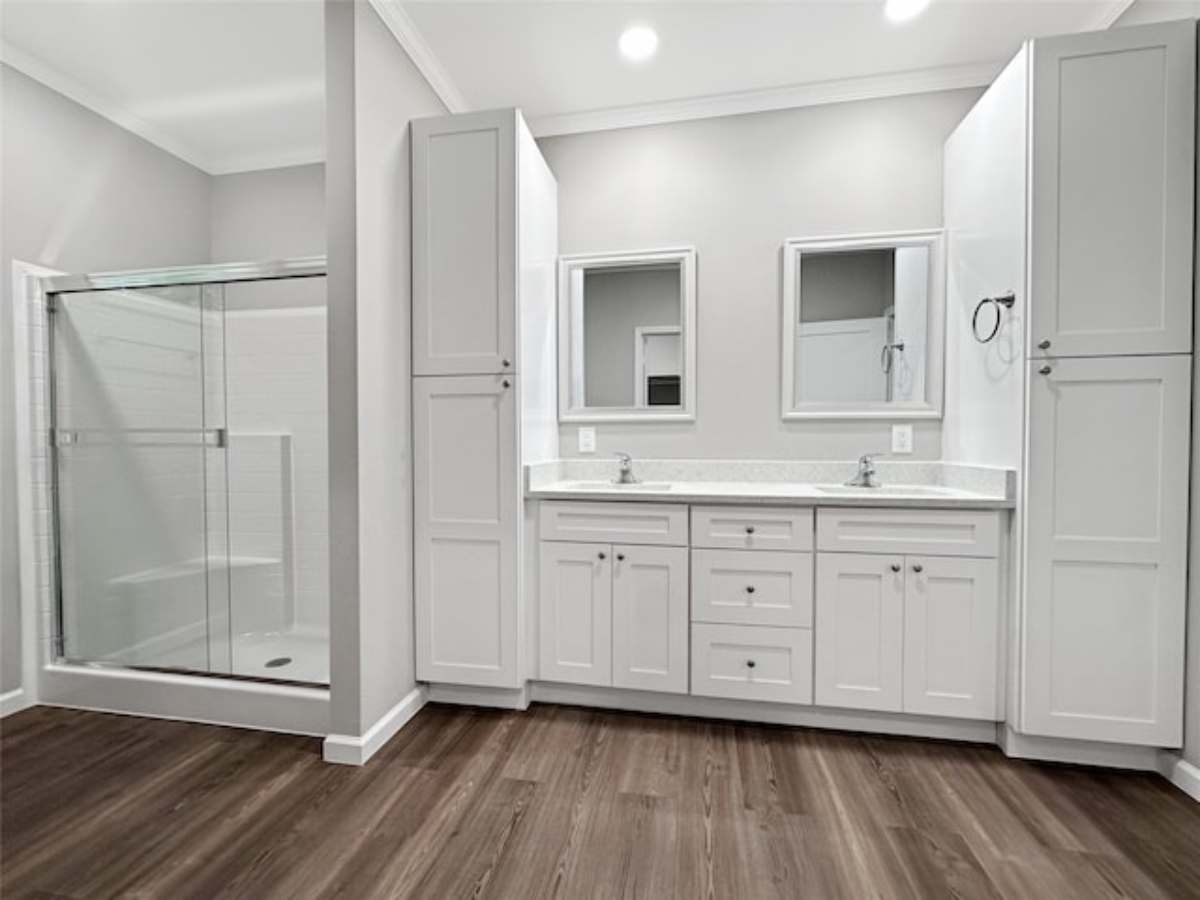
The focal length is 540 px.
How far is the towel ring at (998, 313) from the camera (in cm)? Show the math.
Edges: (1009, 291), (979, 343)
True span ≈ 21.6 cm
Span in the image = √((1009 - 979)² + (343 - 291)²) = 60 px
Depth = focal length · true span / span in the image = 540 · 21.6 / 60 = 194.4 cm
